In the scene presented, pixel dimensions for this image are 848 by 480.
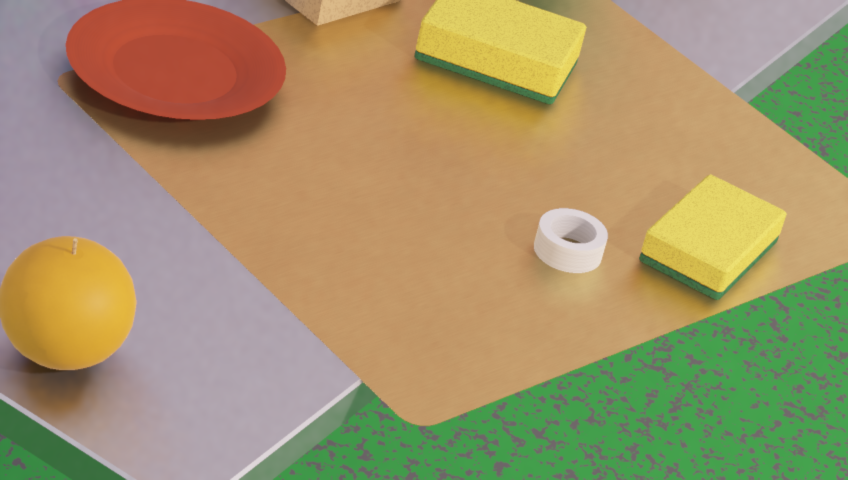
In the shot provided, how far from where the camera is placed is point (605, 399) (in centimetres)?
306.5

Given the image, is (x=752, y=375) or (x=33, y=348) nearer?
(x=33, y=348)

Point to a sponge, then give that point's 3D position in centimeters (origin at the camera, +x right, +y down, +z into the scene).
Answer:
[502,44], at (5.8, -14.4, 179.2)

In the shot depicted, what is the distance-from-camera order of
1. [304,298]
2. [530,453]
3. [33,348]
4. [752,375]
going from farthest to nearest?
[752,375] → [530,453] → [304,298] → [33,348]

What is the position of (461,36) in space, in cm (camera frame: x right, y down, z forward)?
(2.8, -15.0, 179.6)

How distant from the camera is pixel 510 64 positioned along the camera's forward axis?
5.890ft

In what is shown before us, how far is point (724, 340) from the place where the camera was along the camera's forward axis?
10.534ft

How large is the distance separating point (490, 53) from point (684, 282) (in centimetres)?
25.5

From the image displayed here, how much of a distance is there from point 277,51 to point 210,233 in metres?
0.216

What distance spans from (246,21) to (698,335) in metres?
1.528

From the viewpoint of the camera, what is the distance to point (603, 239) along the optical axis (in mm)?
1643

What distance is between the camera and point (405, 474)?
9.453 feet

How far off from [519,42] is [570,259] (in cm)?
23.2

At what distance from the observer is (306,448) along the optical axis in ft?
4.863

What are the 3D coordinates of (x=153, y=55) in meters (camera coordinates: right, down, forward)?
(-0.195, -0.133, 1.751)

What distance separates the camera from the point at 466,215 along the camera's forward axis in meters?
1.669

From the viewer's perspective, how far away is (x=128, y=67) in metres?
1.732

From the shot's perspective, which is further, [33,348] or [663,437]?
[663,437]
